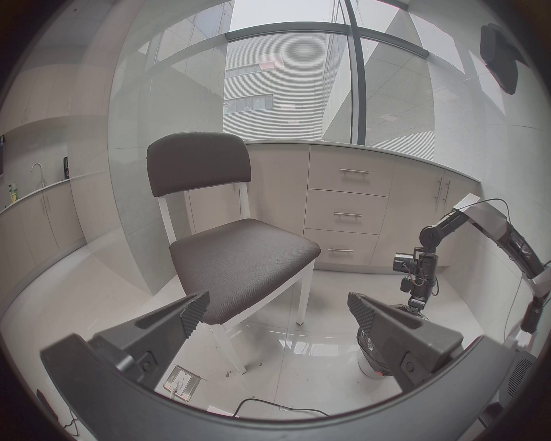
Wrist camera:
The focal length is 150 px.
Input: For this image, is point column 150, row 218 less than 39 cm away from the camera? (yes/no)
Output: no
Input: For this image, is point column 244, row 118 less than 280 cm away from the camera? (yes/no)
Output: yes
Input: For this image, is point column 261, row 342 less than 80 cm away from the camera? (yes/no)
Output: yes
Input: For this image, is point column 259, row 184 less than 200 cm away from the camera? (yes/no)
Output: yes
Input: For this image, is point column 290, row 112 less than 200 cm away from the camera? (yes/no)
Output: yes
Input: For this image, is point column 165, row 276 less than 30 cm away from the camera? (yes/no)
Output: no
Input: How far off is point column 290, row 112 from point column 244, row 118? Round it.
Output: approximately 41 cm
